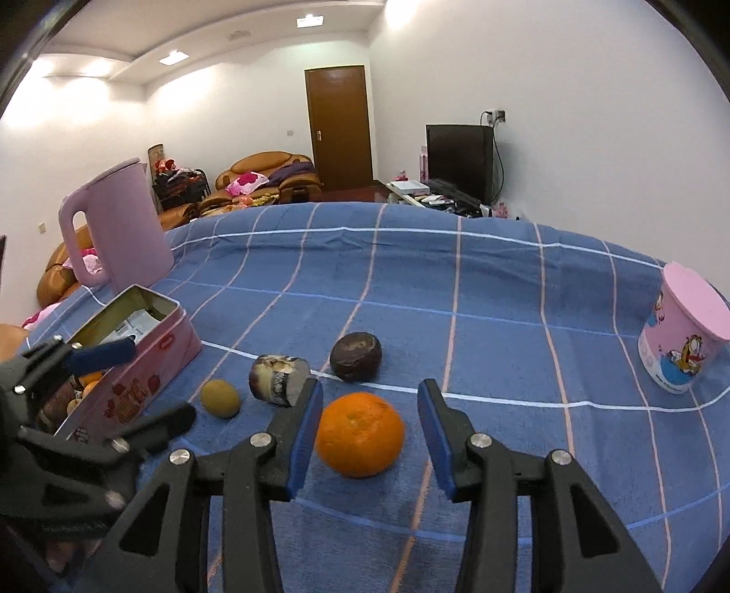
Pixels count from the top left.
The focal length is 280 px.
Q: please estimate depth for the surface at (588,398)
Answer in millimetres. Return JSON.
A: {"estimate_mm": 150}
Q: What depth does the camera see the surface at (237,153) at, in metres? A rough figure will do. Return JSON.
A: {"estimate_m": 3.31}
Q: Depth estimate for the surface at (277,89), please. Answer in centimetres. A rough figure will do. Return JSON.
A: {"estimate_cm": 293}
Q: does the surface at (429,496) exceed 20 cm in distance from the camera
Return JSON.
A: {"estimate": false}
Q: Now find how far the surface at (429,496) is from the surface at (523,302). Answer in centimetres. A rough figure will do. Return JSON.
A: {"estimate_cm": 20}
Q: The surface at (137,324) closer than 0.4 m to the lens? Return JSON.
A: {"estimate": true}
